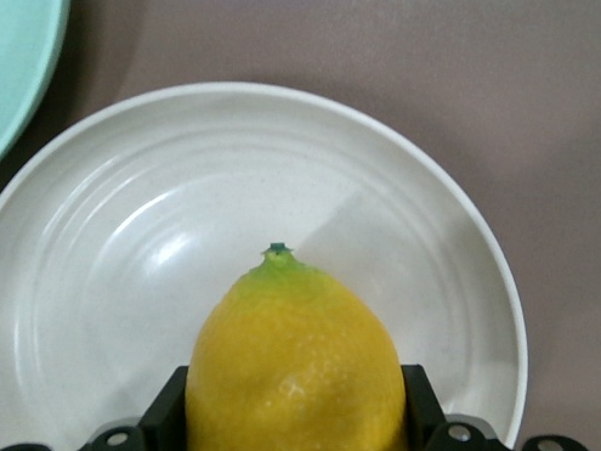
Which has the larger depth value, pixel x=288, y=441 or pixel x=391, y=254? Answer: pixel x=391, y=254
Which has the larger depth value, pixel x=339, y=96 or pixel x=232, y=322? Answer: pixel x=339, y=96
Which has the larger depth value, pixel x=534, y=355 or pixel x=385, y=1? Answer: pixel x=534, y=355
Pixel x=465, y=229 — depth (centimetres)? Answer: 15.1 cm
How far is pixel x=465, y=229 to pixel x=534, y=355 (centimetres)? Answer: 5.6 cm
